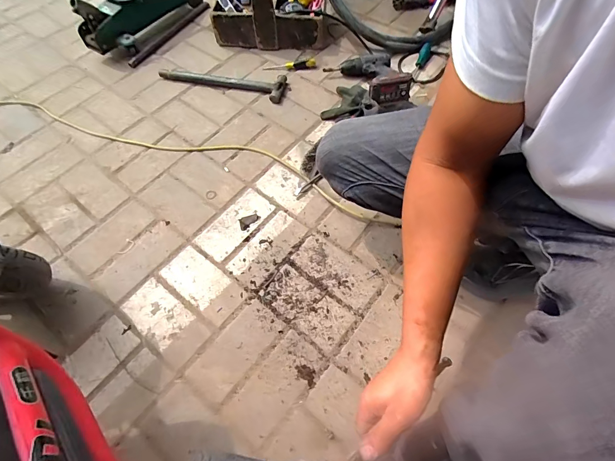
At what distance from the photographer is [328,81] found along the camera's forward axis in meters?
0.953

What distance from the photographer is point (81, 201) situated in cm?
79.6

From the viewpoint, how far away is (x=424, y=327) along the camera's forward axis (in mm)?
355

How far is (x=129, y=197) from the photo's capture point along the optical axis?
803 mm

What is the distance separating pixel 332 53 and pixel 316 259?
0.676 m

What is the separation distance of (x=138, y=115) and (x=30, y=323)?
0.591m

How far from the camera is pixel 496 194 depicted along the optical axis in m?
0.393

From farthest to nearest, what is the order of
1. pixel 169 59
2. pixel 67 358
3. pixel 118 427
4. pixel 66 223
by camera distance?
pixel 169 59 → pixel 66 223 → pixel 67 358 → pixel 118 427

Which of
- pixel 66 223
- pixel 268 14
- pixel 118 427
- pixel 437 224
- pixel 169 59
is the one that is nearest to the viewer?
pixel 437 224

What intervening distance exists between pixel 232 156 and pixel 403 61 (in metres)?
0.581

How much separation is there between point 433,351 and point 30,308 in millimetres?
724

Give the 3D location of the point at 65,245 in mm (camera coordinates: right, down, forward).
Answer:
(-553, 35, 741)

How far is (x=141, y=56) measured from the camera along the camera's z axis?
101.8 cm

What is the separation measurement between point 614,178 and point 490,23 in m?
0.134

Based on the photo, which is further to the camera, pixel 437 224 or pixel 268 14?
pixel 268 14

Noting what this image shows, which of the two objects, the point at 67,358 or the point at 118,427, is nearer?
the point at 118,427

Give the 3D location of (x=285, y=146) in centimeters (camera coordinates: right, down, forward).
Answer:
(-5.8, -22.0, 85.3)

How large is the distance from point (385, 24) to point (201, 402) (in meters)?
1.159

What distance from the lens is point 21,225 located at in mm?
765

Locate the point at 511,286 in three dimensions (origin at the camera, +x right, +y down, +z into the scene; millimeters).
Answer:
(383, 105, 610)

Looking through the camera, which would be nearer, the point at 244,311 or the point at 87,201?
the point at 244,311

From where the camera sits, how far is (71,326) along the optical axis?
647 millimetres

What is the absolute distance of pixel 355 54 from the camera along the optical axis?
3.237ft
